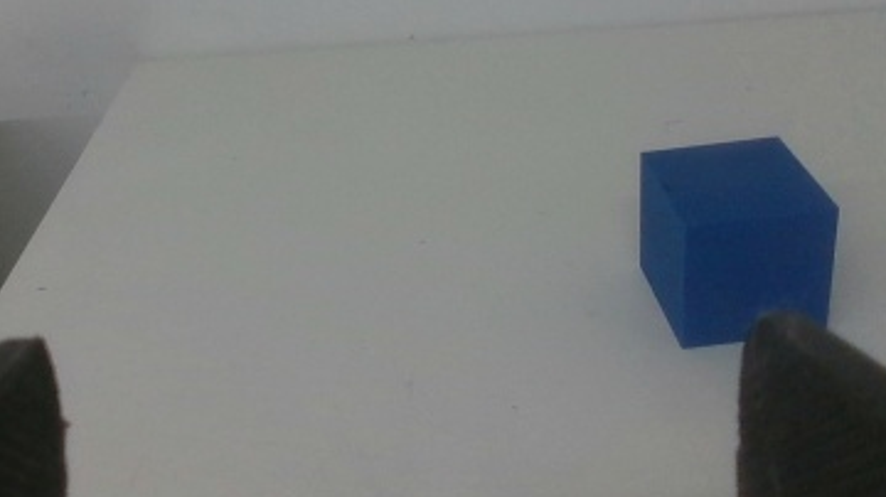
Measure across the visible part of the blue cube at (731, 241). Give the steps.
True size ~ 6.8 cm
Edge pixels: (642, 252), (835, 230)
Size in the image = sqrt((835 - 642)**2 + (252 - 230)**2) = 194 px
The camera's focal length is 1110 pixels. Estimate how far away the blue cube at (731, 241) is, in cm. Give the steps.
Depth = focal length * true size / size in the image = 1110 * 6.8 / 194 = 38.9 cm
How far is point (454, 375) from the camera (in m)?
0.387
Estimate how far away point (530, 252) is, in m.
0.448
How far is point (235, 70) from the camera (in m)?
0.646
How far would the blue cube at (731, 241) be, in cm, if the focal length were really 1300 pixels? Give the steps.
Depth = focal length * true size / size in the image = 1300 * 6.8 / 194 = 45.6 cm
